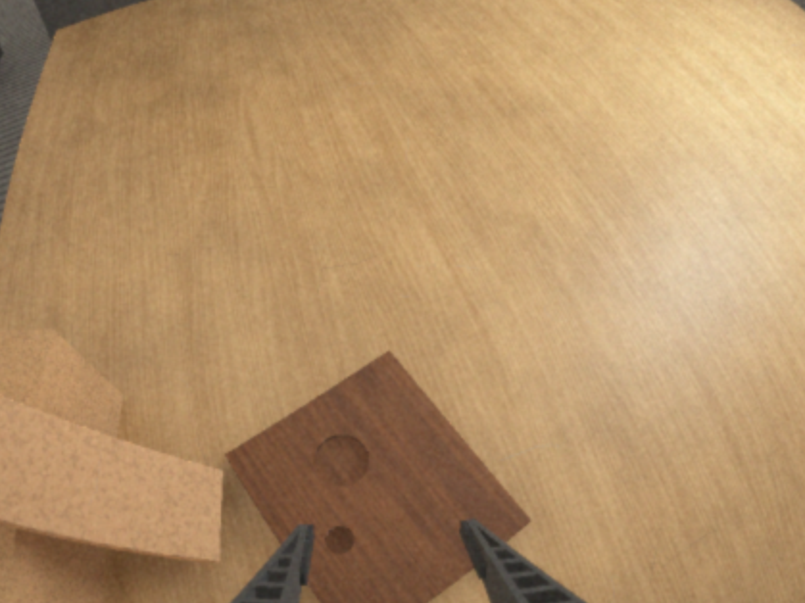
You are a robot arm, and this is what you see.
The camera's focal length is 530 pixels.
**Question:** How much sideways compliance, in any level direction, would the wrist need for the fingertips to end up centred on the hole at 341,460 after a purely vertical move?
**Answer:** 4 centimeters

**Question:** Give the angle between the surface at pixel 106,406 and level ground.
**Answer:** 90°

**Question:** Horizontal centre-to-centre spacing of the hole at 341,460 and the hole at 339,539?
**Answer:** 4 centimeters

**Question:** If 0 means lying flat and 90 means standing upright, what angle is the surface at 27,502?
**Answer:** 58°

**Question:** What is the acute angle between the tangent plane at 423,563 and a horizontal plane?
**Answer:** 0°

